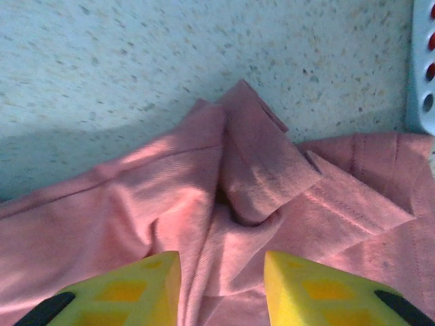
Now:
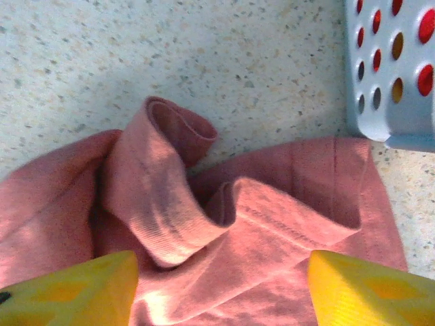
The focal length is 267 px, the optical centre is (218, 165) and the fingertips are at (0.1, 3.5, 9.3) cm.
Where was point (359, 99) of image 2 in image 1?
[425, 98]
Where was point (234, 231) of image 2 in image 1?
[296, 209]
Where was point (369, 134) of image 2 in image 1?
[432, 131]
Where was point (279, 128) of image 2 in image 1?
[339, 121]
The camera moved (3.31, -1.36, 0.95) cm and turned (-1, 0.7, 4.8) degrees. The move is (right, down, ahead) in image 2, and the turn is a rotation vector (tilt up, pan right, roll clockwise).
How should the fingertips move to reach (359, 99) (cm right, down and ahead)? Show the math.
Match in image 1: (425, 98)
Lens distortion: small
Corrected for the turn = (425, 98) rotated by (1, -0.7, -4.8) degrees = (414, 77)
Shift in x = 414 - 359 = 55 px
Pixels from centre = 414 - 218 = 196 px
Depth = (focal length * move right - pixels from centre * move ahead) / shift = (267 * 3.31 - 196 * 0.95) / 55 = (883.77 - 186.2) / 55 = 697.57 / 55 = 12.7 cm
Right of the camera = (x - centre x) * depth / focal length = (359 - 218) * 12.7 / 267 = 6.7 cm
Down from the camera = (y - centre y) * depth / focal length = (99 - 165) * 12.7 / 267 = -3.1 cm
Offset = (right, down, depth) - fingertips = (6.7, -3.1, 12.7) - (0.1, 3.5, 9.3) = (6.6, -6.6, 3.4) cm
Between the fingers? no
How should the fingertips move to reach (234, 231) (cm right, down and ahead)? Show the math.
Match in image 1: (296, 209)
Lens distortion: small
Corrected for the turn = (296, 209) rotated by (1, -0.7, -4.8) degrees = (295, 198)
Shift in x = 295 - 234 = 61 px
Pixels from centre = 295 - 218 = 77 px
Depth = (focal length * move right - pixels from centre * move ahead) / shift = (267 * 3.31 - 77 * 0.95) / 61 = (883.77 - 73.15) / 61 = 810.62 / 61 = 13.3 cm
Right of the camera = (x - centre x) * depth / focal length = (234 - 218) * 13.3 / 267 = 0.8 cm
Down from the camera = (y - centre y) * depth / focal length = (231 - 165) * 13.3 / 267 = 3.3 cm
Offset = (right, down, depth) - fingertips = (0.8, 3.3, 13.3) - (0.1, 3.5, 9.3) = (0.7, -0.2, 4.0) cm
Between the fingers? no
